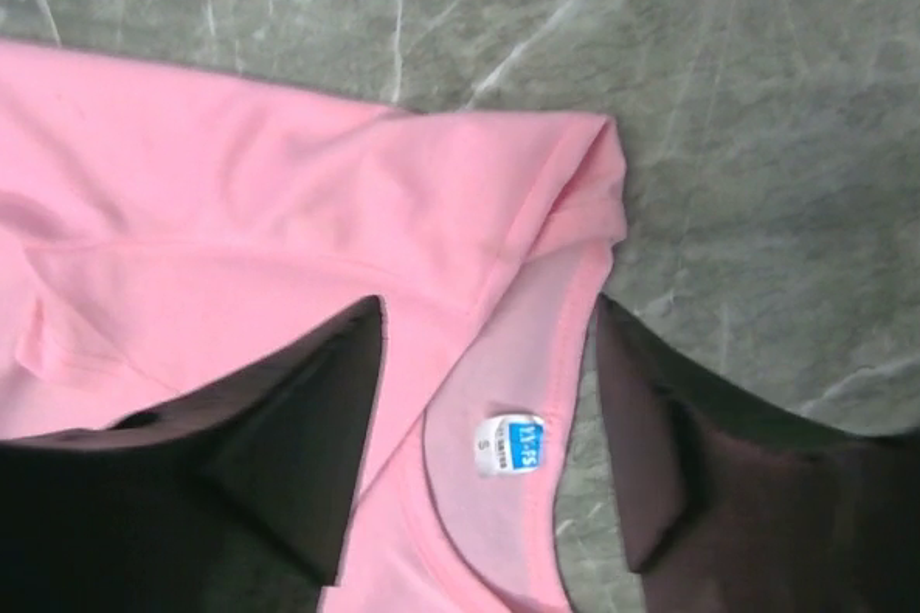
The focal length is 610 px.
Q1. Would moving the gripper 200 mm in its pointing direction leave it still before the pink cloth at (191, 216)? Format: JSON
A1. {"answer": false}

Q2. For the next grasp on the pink cloth, shift left or shift right? Format: JSON
A2. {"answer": "left"}

